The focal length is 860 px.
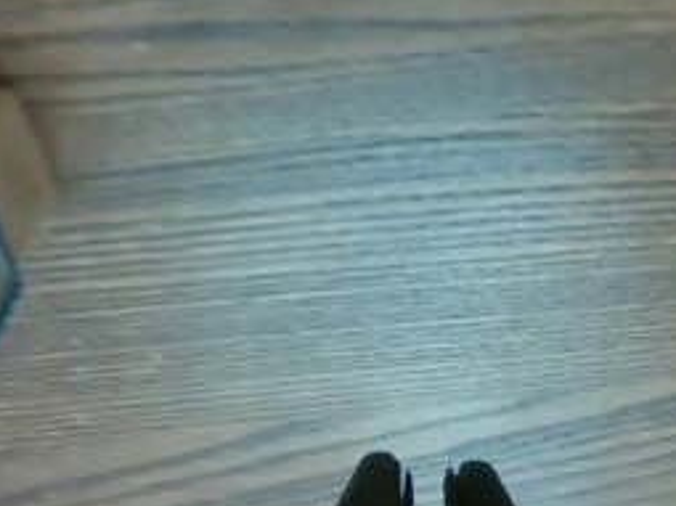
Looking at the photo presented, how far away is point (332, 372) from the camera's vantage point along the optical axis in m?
0.249

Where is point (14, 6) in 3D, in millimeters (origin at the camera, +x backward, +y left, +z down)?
(-187, 67, -52)

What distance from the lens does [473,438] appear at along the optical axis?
264 mm

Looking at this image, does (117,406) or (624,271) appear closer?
(624,271)

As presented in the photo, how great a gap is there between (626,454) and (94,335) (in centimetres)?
16.4

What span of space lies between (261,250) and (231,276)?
0.039 ft

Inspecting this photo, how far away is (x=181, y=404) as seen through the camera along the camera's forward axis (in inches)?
10.13

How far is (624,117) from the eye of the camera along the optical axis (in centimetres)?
19.7

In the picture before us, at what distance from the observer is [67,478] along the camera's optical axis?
277 mm

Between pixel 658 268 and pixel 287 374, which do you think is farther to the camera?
pixel 287 374

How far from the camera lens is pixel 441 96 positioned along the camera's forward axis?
0.196m

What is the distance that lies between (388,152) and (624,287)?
77 millimetres

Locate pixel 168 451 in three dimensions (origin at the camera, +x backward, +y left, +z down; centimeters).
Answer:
(-27.0, 4.9, 5.9)

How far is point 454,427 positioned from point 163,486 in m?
0.092

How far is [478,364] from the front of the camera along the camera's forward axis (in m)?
0.246

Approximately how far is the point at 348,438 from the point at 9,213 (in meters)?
0.123

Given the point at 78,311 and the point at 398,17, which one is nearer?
the point at 398,17

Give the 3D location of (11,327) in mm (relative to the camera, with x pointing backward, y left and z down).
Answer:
(-241, 84, 19)

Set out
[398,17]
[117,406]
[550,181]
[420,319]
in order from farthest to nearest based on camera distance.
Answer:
[117,406], [420,319], [550,181], [398,17]

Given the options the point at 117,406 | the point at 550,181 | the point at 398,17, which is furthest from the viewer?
the point at 117,406

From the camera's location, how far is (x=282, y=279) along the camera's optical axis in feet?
0.753

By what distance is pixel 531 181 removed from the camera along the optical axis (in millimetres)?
209
